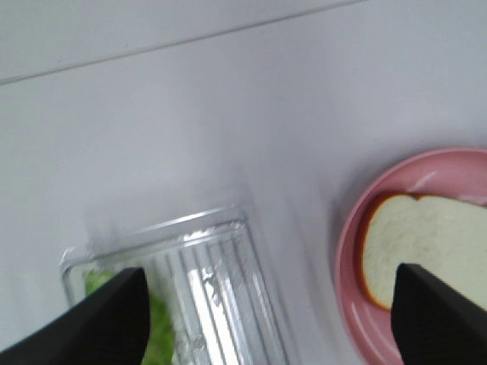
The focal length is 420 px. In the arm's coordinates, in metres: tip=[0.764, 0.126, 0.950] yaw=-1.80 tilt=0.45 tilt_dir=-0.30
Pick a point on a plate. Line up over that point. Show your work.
Plate: at (351, 272)
Going straight down, the gripper lands at: (254, 246)
Gap right in the image ≈ 0.077 m
Gap up in the image ≈ -0.019 m
Image right, in the arm's axes = (cos(yaw), sin(yaw)) = (cos(-1.80), sin(-1.80)) = (-0.227, -0.974)
Image up, in the arm's axes = (-sin(yaw), cos(yaw)) = (0.974, -0.227)
Move = gap right · image right + gap up · image up = 0.077 · (-0.227, -0.974) + (-0.019) · (0.974, -0.227) = (-0.036, -0.071) m
Goal = tip + move = (0.764, 0.126) + (-0.036, -0.071) = (0.728, 0.055) m
Distance to move = √((-0.036)² + (-0.071)²) = 0.080 m
Lined up already (within 0.02 m)? 0.080 ≥ 0.02, so no
